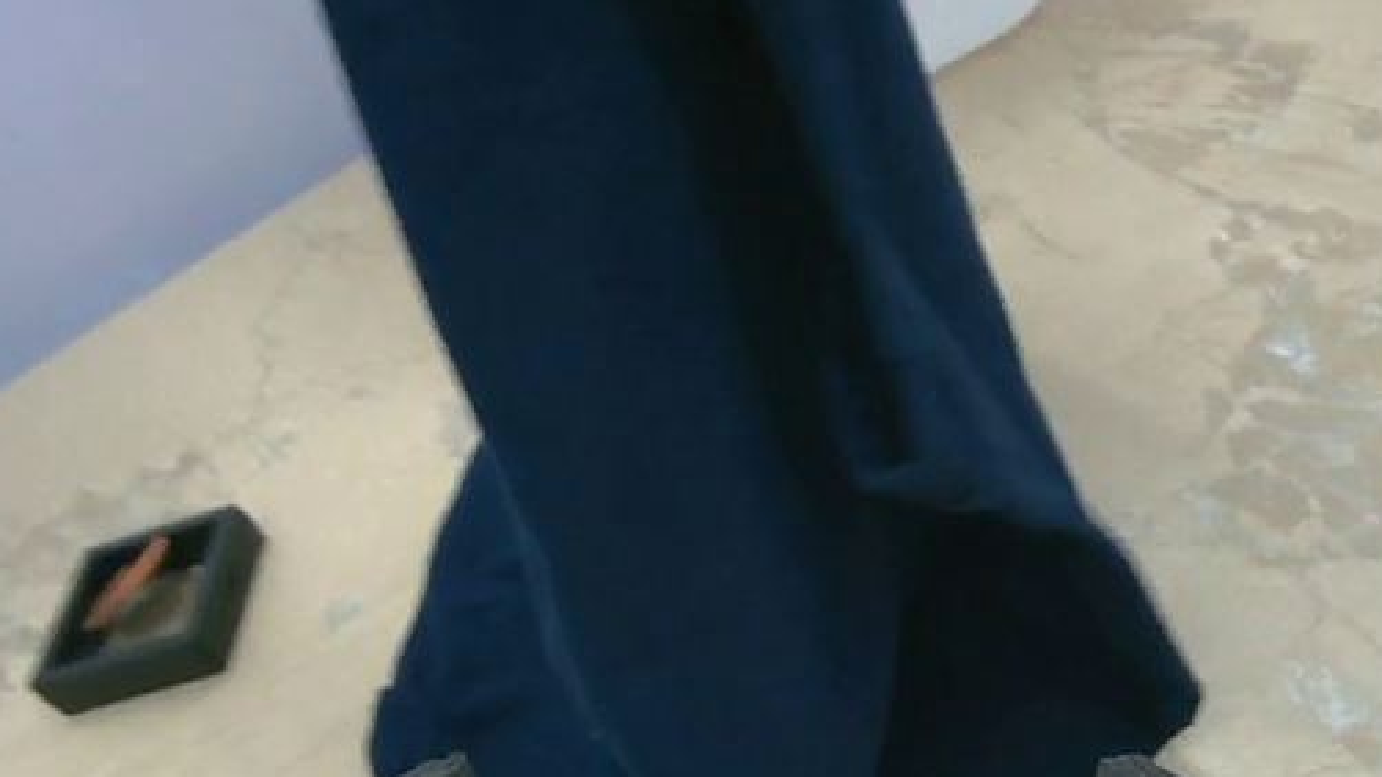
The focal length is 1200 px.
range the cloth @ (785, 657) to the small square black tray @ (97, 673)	32 centimeters
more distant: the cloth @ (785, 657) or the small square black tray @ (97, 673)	the small square black tray
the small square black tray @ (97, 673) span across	8 centimeters
